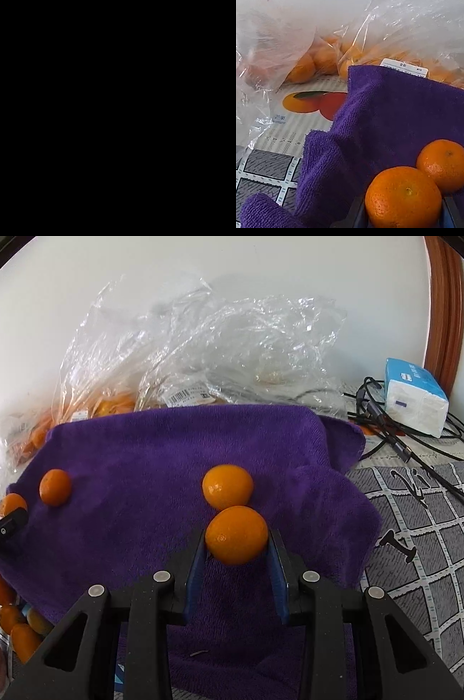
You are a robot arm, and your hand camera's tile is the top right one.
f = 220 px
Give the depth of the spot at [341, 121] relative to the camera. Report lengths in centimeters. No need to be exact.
16 centimeters
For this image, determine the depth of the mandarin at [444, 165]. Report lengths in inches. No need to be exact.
5 inches
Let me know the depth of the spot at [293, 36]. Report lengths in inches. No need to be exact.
10 inches
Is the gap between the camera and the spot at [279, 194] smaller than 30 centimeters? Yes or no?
yes
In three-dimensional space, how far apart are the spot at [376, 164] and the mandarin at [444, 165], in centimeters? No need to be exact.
5 centimeters
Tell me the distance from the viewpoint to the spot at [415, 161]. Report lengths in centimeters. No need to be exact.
17 centimeters
